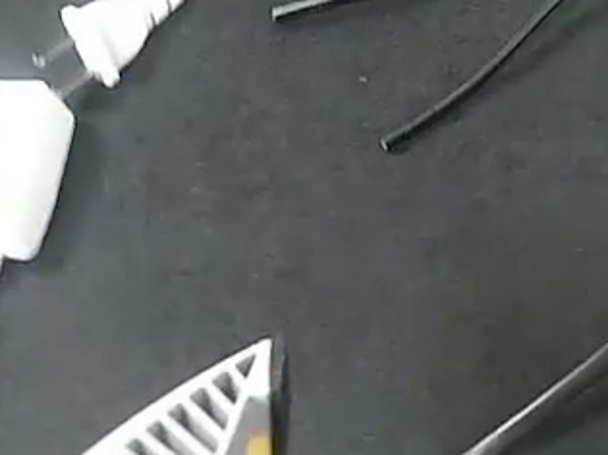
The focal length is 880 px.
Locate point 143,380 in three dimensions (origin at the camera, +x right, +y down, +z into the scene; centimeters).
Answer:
(-4.2, 4.0, 23.2)

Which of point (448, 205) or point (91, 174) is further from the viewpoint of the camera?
point (91, 174)

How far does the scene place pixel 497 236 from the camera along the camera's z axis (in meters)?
0.23

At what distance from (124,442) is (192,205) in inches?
6.02

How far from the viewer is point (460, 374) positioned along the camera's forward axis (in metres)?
0.21

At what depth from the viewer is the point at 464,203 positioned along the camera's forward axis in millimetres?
232

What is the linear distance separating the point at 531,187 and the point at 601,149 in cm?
2.1

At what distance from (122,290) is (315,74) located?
8.3 centimetres

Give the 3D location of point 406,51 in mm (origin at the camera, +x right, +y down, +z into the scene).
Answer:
(30, -51, 254)

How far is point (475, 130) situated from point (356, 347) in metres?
0.07

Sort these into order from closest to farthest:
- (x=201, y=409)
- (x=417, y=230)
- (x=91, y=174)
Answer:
(x=201, y=409), (x=417, y=230), (x=91, y=174)

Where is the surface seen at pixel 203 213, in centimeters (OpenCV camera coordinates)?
(-2.8, -0.4, 24.7)

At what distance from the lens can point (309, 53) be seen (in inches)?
10.24

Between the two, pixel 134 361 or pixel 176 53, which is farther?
pixel 176 53

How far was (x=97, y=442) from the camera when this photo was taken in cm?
22.8

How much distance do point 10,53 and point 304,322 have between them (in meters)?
0.14

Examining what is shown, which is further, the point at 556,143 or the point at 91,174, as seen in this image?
the point at 91,174

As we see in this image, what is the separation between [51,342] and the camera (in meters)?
0.24

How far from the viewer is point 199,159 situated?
25.4cm

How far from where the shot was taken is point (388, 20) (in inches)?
10.19

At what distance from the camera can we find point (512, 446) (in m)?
0.21

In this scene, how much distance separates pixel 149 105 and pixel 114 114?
1.1 centimetres

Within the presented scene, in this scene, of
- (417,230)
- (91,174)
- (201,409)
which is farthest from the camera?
(91,174)
